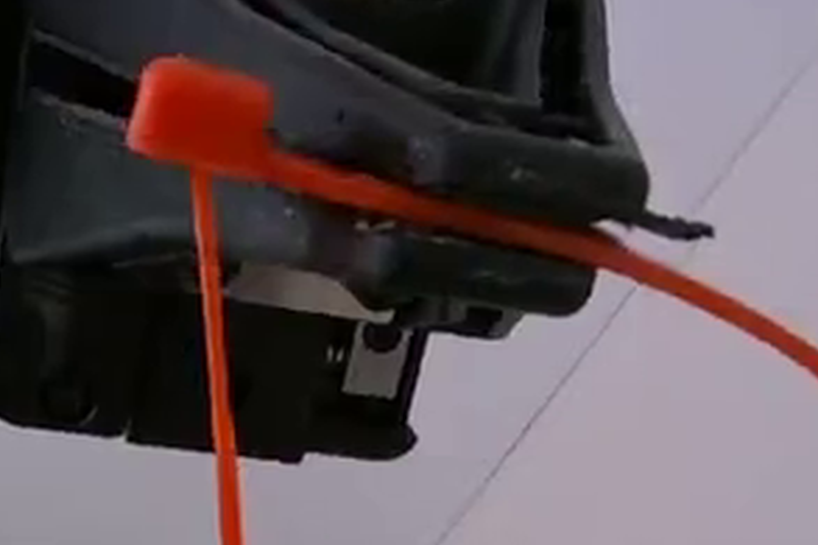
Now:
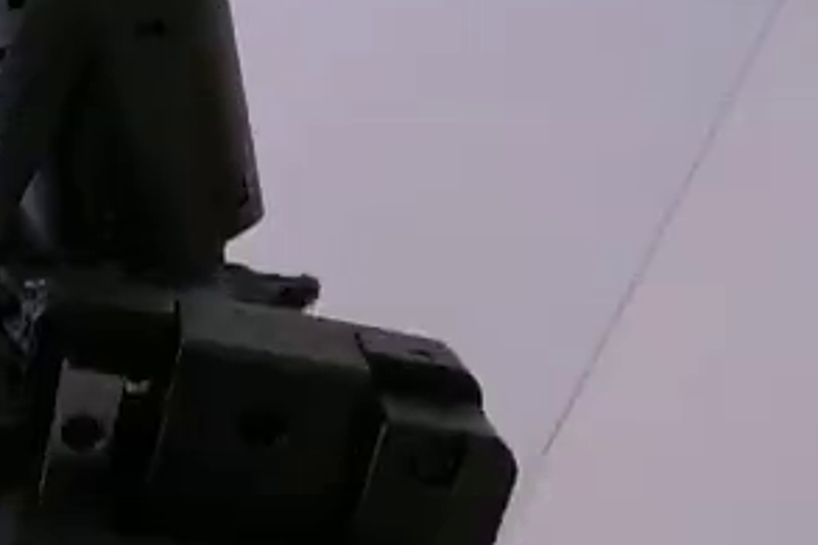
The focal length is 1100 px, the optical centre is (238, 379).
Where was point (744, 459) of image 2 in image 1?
[779, 428]
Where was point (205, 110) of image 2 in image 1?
moved
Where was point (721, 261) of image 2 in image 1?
[785, 220]
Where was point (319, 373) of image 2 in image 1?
moved
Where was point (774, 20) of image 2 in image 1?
out of view
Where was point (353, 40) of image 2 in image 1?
out of view
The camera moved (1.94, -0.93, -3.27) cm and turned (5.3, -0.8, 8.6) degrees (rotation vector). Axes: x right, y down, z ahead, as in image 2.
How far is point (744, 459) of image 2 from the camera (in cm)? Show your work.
In image 1: (779, 428)
Lens distortion: small
Corrected for the turn = (779, 428) rotated by (-5.3, 0.8, -8.6) degrees = (810, 447)
Disparity in x = 810 - 744 = 66 px
Pixels from centre = 810 - 238 = 572 px
Depth = (focal length * move right - pixels from centre * move ahead) / disparity = (1100 * 1.94 - 572 * (-3.27)) / 66 = (2134 - (-1870.44)) / 66 = 4004.44 / 66 = 60.7 cm
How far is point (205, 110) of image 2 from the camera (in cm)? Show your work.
In image 1: it moved, so can't triangulate
Depth by eye: about 20.4 cm
